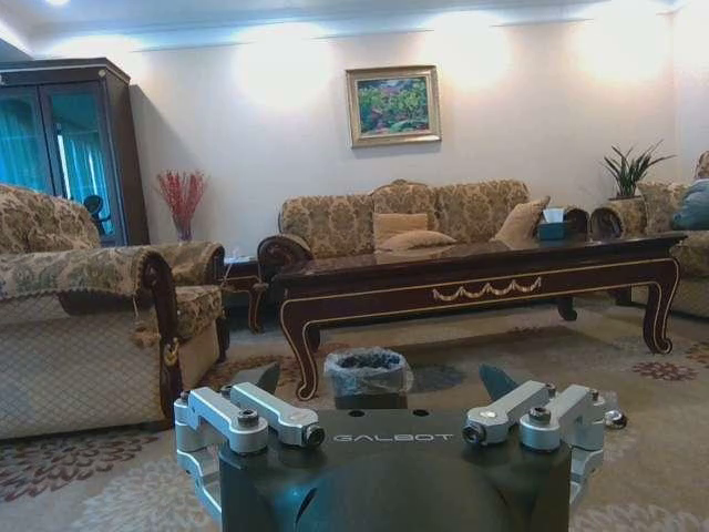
which nearer point (62,327) or point (208,208) ... Point (62,327)
point (682,37) camera range ... 3.98 metres
depth reading for point (557,317) ... 2.76 metres
point (684,161) to point (62,327) dist ... 4.96 metres
viewer distance to point (68,452) ... 1.49 metres
measured distance point (682,37) to point (557,317) ... 3.20 metres
